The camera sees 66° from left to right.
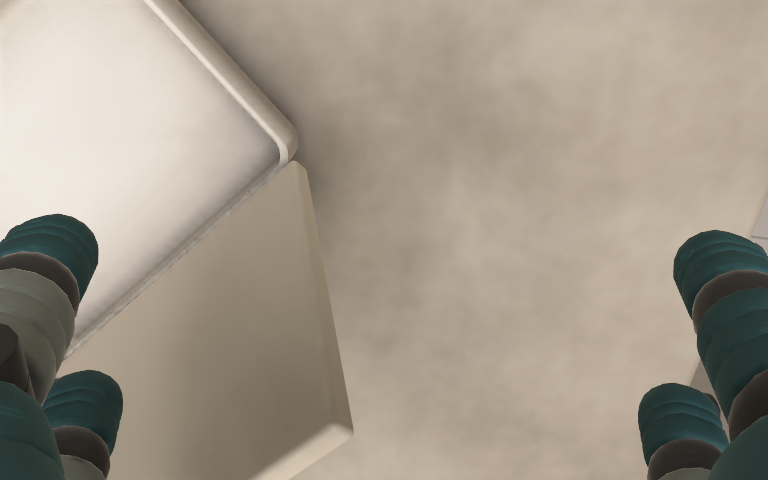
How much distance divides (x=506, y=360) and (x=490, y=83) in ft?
0.45

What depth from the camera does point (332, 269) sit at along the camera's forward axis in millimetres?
279

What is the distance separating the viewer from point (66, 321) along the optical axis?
91mm

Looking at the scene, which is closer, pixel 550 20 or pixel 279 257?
pixel 279 257

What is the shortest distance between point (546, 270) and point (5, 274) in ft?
0.76

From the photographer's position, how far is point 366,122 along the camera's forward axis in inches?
9.89

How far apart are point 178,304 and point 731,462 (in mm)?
193

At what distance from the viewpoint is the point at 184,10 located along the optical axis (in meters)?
0.23

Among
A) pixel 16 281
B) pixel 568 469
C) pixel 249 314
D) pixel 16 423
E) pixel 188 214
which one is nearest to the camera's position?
pixel 16 423

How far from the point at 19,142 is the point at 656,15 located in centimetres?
27.1

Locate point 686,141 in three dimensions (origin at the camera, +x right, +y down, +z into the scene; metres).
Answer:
(0.129, -0.042, 0.251)

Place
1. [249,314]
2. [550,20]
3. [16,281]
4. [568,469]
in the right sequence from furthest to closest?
[568,469], [550,20], [249,314], [16,281]

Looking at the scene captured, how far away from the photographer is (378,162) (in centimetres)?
25.8

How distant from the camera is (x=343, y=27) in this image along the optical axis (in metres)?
0.24

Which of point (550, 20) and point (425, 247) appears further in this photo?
point (425, 247)

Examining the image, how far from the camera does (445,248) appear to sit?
0.897 feet

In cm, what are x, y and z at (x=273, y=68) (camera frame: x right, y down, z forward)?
(-4.6, -7.1, 24.4)

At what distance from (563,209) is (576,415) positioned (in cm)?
11.7

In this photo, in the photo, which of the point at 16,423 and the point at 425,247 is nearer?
the point at 16,423

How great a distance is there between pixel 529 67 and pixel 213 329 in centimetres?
16.0

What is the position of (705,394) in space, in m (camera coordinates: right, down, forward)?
(0.072, 0.035, 0.132)

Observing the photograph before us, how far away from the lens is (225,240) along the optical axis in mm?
222

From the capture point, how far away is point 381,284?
0.924 ft
